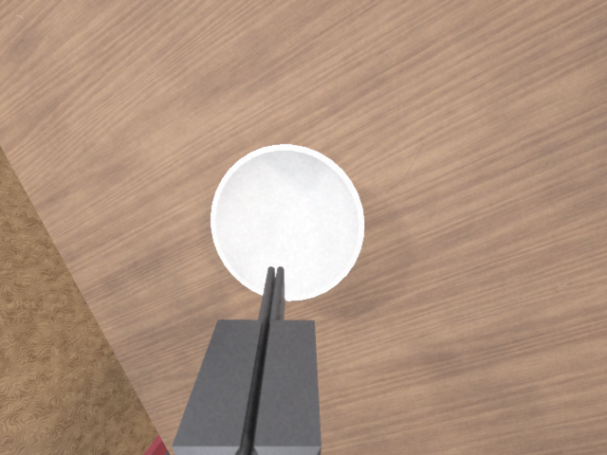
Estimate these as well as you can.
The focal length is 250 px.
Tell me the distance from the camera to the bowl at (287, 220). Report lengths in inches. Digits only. 7.2
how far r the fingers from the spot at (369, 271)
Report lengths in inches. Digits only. 3.8
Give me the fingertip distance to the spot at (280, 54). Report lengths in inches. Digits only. 6.2
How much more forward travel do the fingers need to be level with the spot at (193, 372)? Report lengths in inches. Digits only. 2.0
